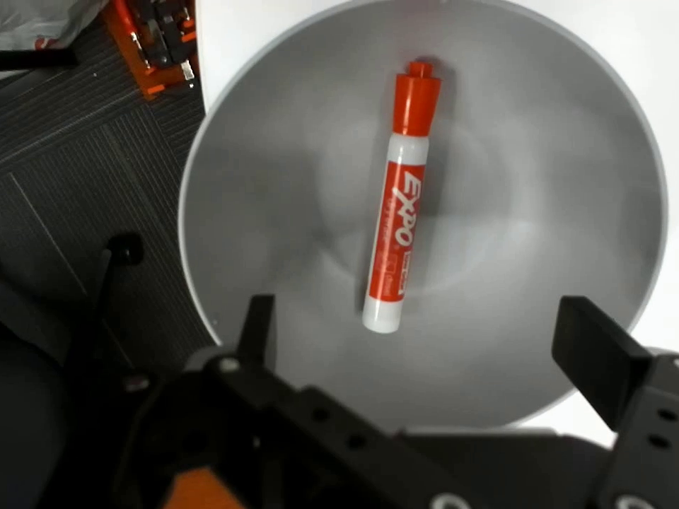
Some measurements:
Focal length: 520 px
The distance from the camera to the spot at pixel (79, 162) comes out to 39 inches.
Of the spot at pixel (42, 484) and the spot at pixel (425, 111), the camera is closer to the spot at pixel (425, 111).
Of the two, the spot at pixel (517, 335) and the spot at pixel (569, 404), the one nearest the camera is the spot at pixel (517, 335).
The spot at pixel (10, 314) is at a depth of 46 inches.
